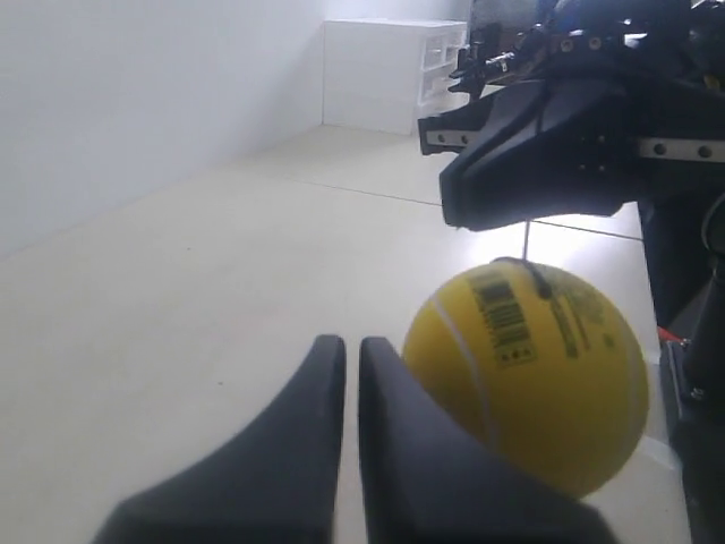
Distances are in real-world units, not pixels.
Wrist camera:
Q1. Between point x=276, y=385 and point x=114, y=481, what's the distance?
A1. Approximately 13.5 centimetres.

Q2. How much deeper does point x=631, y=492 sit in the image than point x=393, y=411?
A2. Just about 29.1 centimetres.

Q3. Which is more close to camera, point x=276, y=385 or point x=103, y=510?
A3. Point x=103, y=510 is closer.

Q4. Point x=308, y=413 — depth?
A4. 8.3 centimetres, roughly.

